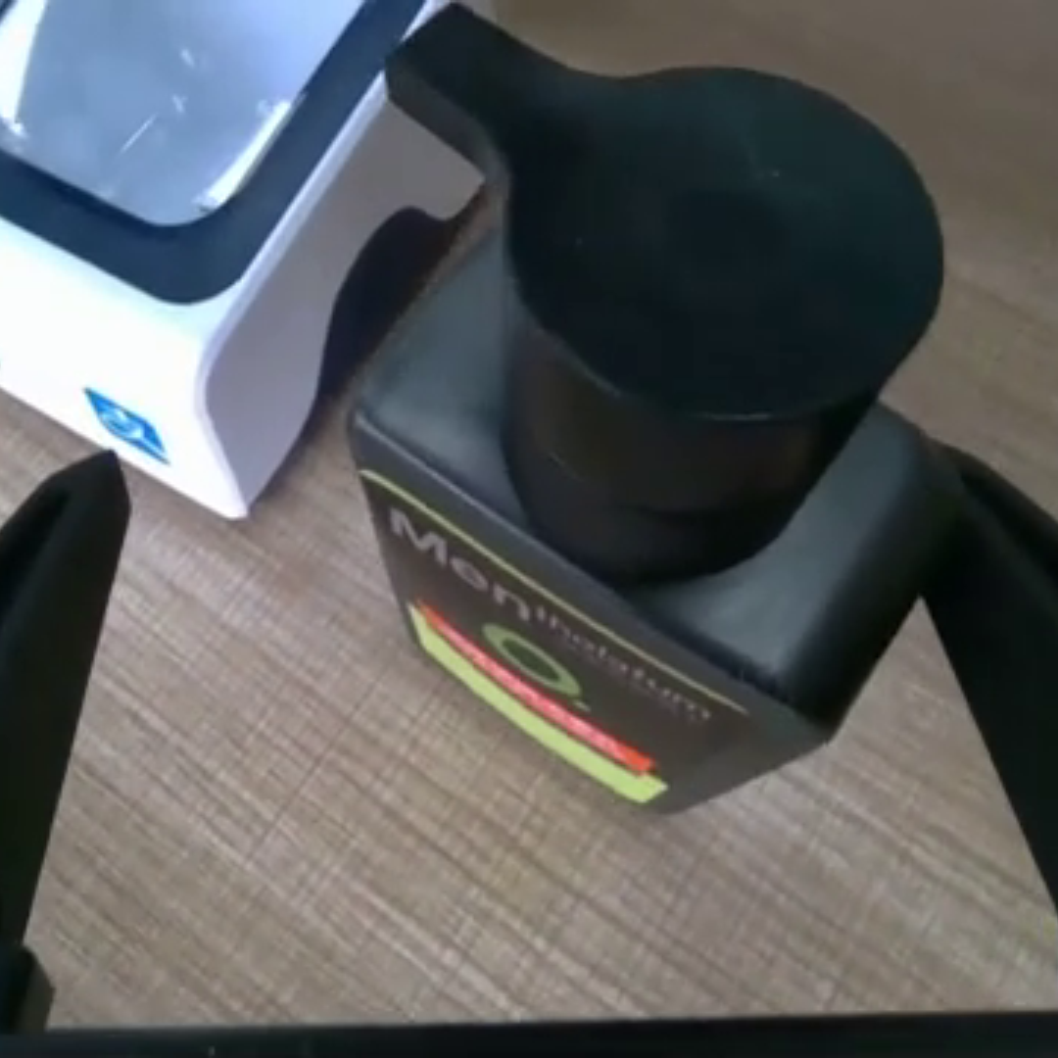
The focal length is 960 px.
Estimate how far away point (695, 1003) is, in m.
0.17
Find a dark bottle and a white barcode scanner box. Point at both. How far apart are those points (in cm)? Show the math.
Dark bottle: at (665, 509), depth ≈ 7.6 cm
White barcode scanner box: at (142, 201), depth ≈ 16.4 cm
Offset across the image ≈ 8.6 cm
Depth offset = 16.4 − 7.6 = 8.8 cm
Straight-line distance = √(offset across the image² + depth offset²) = √(8.6² + 8.8²) = 12.3 cm
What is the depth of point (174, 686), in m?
0.19
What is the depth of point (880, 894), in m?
0.17
